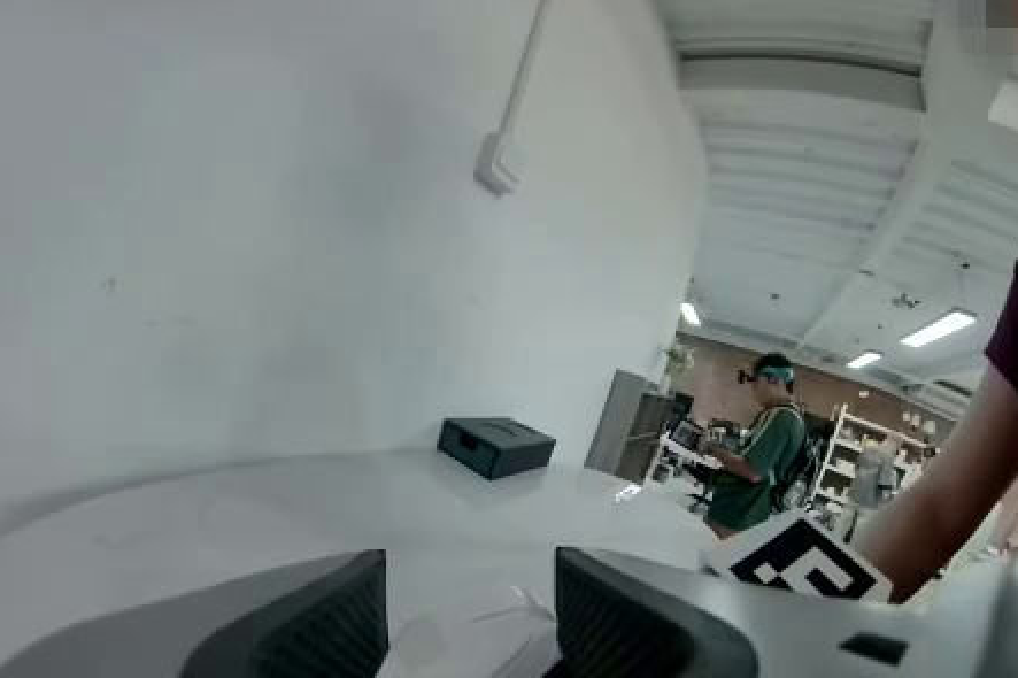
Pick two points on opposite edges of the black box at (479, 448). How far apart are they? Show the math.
Physical span ≈ 26.3 cm
Edges: (437, 448), (552, 448)
Apparent span = 552 - 437 = 115 px
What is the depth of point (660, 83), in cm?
107.4
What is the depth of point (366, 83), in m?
0.39
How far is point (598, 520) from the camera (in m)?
0.60
